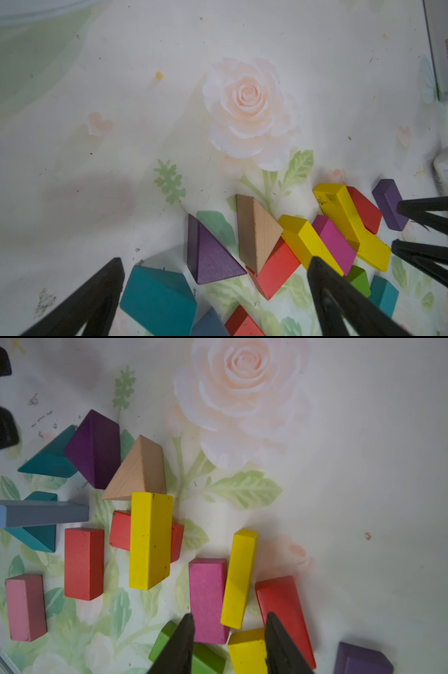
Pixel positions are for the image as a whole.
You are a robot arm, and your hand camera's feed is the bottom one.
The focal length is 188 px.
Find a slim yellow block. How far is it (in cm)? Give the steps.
Location: (239, 579)
Edges: (227, 577), (251, 581)
Size in pixels = sqrt((251 - 227)^2 + (581 - 577)^2) = 24 px
Actual size ≈ 1.7 cm
Depth = focal length * actual size / size in pixels = 188 * 1.7 / 24 = 13.3 cm
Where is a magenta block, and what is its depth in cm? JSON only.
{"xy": [208, 600], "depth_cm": 15.0}
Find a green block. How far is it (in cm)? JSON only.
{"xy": [209, 657], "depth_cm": 15.8}
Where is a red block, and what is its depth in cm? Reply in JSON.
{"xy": [285, 605], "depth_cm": 13.8}
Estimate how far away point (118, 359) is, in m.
0.175
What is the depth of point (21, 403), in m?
0.200
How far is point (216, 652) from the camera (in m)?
0.165
